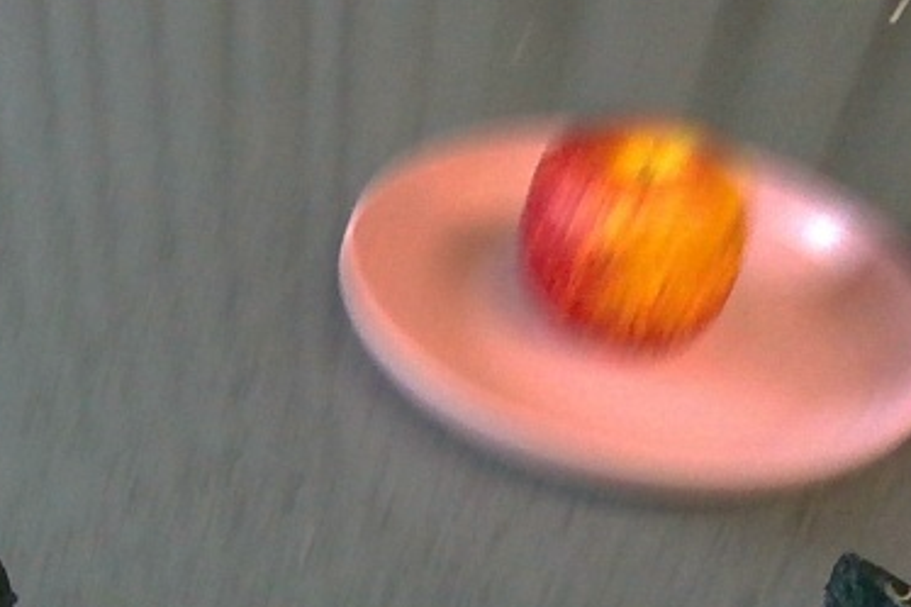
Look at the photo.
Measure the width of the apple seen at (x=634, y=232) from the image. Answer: 6.7 cm.
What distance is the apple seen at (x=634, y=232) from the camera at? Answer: 28.5 cm.
